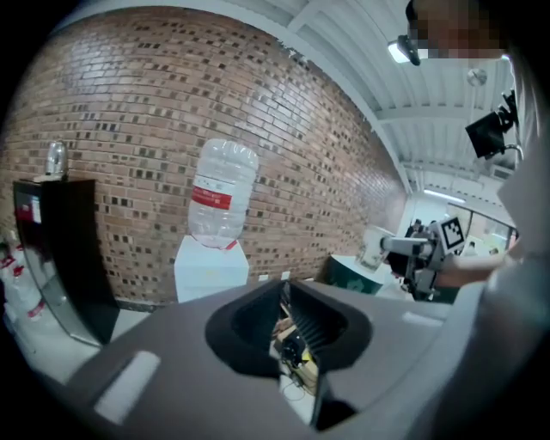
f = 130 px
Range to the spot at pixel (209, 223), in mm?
458 mm.

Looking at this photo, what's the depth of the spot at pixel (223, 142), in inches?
15.7 in.

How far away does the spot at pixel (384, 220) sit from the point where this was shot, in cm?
239.7 cm.

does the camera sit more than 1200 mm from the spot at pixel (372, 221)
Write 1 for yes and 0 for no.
1

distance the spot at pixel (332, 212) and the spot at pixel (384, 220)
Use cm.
200.8 cm.

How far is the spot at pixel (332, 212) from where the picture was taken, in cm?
135.2 cm.

